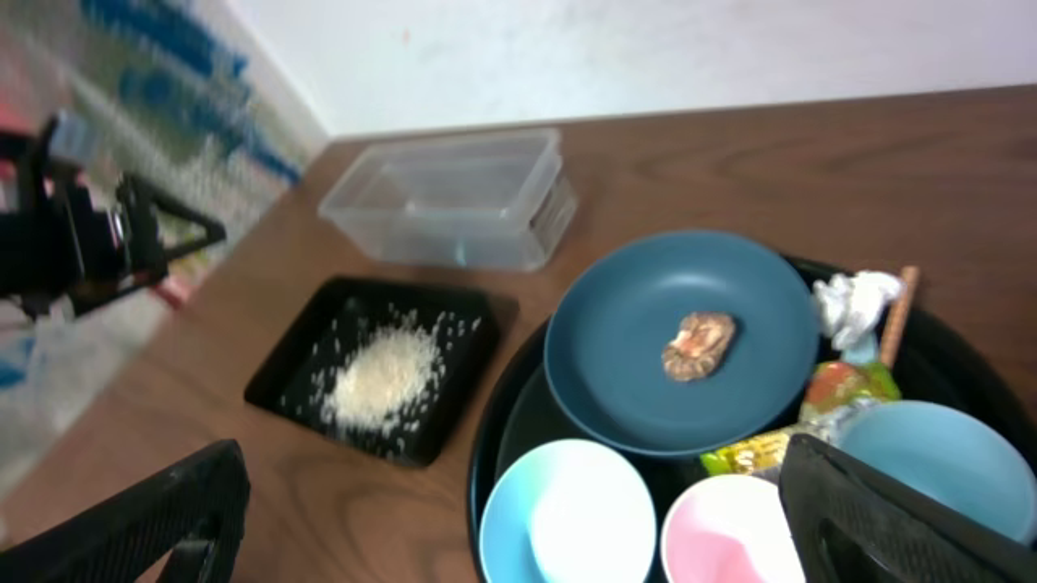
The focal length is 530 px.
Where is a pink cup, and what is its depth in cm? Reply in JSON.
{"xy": [725, 544], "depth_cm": 29.8}
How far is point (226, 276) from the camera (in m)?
0.894
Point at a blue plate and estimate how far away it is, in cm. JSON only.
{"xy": [678, 274], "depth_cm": 46.7}
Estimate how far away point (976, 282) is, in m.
0.380
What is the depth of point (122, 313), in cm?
84.8
